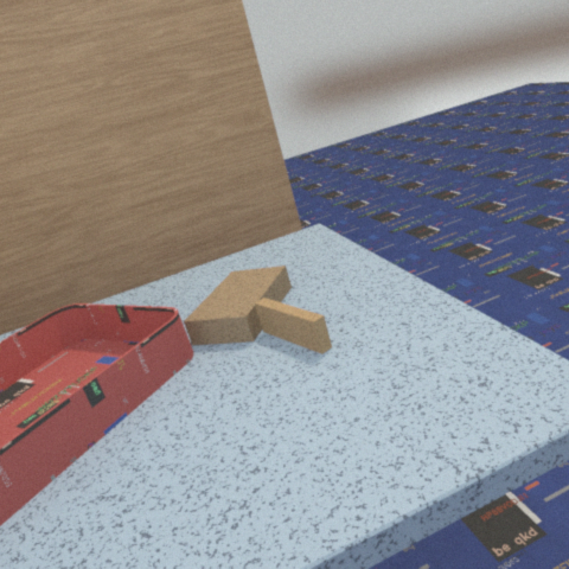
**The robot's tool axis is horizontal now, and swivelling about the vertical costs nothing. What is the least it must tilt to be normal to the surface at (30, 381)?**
89 degrees

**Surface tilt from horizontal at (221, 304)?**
0 degrees

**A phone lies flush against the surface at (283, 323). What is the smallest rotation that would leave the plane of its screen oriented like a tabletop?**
90 degrees

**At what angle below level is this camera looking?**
22 degrees

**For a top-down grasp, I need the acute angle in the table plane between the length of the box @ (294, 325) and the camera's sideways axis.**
51 degrees

